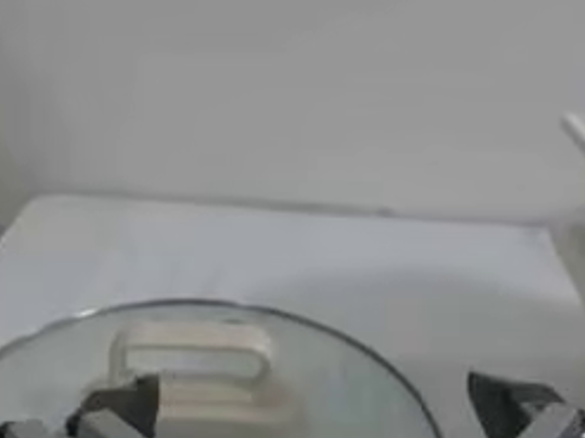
1. Tell me the distance between point (337, 65) and point (515, 5). (Unit: cm)
Close to 16.1cm.
2. Point (403, 58) — depth, in cm?
I'd say 69.1cm.
3. Tell me if point (34, 202) is beyond 40cm from the camera. Write 1 for yes and 0 for no.
1
4. Is point (375, 434) or is point (351, 306) the farther one from the camera?
I'd go with point (351, 306).
5. From this vantage point, how far off is point (543, 292), in cm?
That's 62.4cm.
6. depth of point (515, 5)
(Unit: cm)
Looks like 67.1cm.
7. Judging from the image, how far is point (543, 292) from point (375, 434), in cm?
About 24.2cm.
